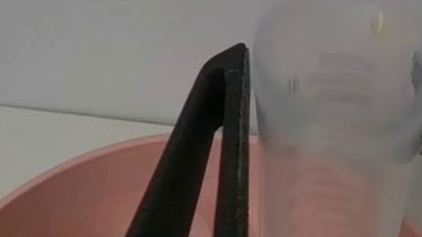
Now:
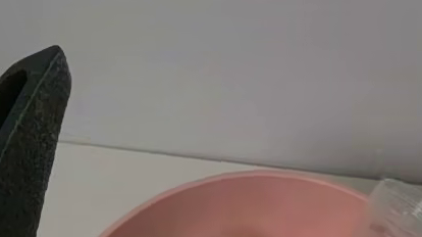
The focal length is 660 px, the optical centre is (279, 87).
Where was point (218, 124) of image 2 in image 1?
[154, 77]
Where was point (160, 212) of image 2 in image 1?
[63, 187]
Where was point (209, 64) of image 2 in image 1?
out of view
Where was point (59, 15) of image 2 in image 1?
out of view
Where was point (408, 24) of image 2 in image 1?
out of view
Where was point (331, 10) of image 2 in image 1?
out of view
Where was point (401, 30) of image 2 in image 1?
out of view
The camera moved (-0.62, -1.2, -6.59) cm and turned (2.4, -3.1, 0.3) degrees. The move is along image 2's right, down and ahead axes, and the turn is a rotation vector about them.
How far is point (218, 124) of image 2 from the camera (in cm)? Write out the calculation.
Same point in image 1: (154, 77)
Lens distortion: small
Without the rotation = (154, 77) rotated by (-2.4, 3.1, -0.3) degrees = (191, 105)
Shift in x = 191 - 218 = -27 px
Pixels from centre = 191 - 279 = -88 px
Depth = (focal length * move right - pixels from centre * move ahead) / shift = (660 * (-0.62) - (-88) * (-6.59)) / (-27) = (-409.2 - 579.92) / (-27) = -989.12 / (-27) = 36.6 cm
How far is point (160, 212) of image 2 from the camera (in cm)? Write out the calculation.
Same point in image 1: (63, 187)
Lens distortion: small
Without the rotation = (63, 187) rotated by (-2.4, 3.1, -0.3) degrees = (101, 215)
Shift in x = 101 - 160 = -59 px
Pixels from centre = 101 - 279 = -178 px
Depth = (focal length * move right - pixels from centre * move ahead) / shift = (660 * (-0.62) - (-178) * (-6.59)) / (-59) = (-409.2 - 1173.02) / (-59) = -1582.22 / (-59) = 26.8 cm
